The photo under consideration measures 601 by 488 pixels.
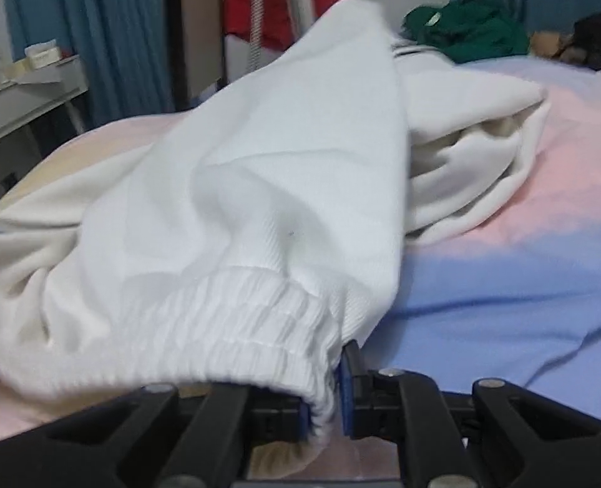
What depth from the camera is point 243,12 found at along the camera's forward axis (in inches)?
53.36

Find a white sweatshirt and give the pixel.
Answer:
(248, 156)

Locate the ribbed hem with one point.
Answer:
(248,331)

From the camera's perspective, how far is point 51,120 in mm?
2111

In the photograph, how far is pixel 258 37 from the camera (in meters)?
1.224

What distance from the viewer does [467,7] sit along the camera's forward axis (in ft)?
4.444

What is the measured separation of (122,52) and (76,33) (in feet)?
0.953

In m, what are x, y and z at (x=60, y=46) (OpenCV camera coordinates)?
(-1.167, -0.954, 1.907)

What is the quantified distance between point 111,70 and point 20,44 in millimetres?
601

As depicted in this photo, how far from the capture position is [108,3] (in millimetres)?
1781

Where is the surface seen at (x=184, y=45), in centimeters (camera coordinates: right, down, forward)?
(-29.5, -49.8, 107.7)

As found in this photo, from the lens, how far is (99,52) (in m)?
1.906

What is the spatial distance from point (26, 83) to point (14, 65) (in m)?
0.311

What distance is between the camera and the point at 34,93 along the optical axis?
1577 mm

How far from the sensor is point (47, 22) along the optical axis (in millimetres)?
1870
